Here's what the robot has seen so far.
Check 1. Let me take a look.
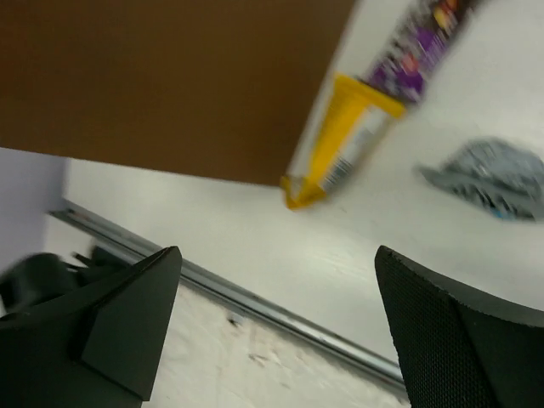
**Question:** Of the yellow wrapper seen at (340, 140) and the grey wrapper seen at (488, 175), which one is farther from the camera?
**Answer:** yellow wrapper

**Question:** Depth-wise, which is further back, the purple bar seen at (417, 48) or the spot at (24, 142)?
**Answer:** purple bar seen at (417, 48)

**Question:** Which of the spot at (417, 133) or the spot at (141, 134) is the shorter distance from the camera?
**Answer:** spot at (141, 134)

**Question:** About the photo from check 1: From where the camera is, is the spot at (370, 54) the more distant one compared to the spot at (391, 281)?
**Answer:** Yes

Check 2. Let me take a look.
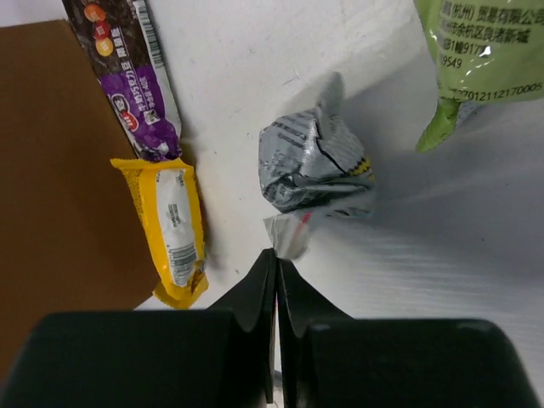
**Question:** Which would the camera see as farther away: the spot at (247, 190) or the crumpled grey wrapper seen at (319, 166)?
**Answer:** spot at (247, 190)

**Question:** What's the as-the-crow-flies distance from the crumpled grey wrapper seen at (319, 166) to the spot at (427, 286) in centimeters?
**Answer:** 7.5

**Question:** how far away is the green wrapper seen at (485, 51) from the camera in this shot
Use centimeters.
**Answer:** 6.1

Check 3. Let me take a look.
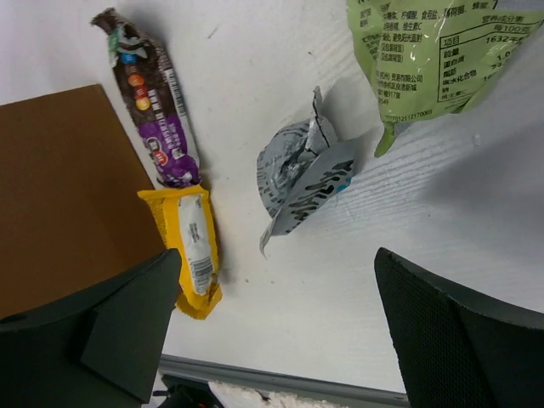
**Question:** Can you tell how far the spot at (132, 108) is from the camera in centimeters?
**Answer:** 21.5

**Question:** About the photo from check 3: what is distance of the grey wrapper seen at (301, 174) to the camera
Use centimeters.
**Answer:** 16.3

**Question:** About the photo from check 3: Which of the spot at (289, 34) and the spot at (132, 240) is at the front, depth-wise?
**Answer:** spot at (289, 34)

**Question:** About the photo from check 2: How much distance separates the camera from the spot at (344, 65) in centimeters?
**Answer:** 11.2

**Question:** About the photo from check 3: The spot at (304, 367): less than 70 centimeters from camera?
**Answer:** Yes

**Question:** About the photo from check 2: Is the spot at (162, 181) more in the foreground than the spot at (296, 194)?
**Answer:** No

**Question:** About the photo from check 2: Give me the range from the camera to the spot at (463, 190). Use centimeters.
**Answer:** 10.7

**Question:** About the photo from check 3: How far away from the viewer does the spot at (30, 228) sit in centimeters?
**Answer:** 23.6

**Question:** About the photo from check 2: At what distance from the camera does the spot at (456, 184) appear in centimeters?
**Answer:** 10.7

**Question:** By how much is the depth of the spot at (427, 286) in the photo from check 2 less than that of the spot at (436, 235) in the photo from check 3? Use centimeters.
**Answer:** 2.7

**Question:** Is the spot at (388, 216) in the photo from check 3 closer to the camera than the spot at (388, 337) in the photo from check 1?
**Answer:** Yes

